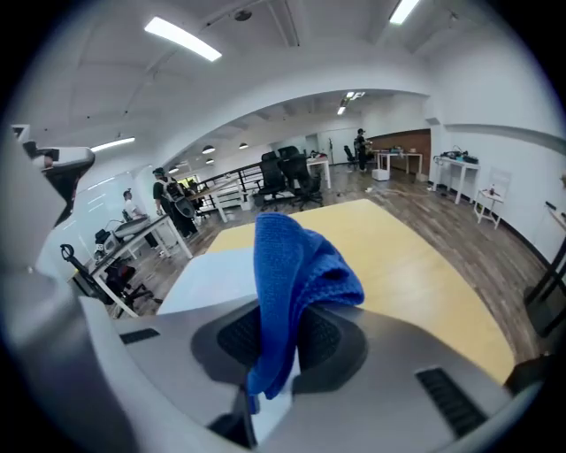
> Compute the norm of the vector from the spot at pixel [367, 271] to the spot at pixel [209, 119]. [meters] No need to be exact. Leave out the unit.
4.15
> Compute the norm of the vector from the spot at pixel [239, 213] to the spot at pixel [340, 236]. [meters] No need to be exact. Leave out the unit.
3.07
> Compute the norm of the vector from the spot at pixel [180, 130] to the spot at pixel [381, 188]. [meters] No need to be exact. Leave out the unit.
5.55
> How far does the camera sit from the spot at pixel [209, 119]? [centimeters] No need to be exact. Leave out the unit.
250
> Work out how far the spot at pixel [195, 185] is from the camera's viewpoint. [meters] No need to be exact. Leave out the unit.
3.33
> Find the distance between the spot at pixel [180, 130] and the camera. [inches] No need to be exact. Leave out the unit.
107
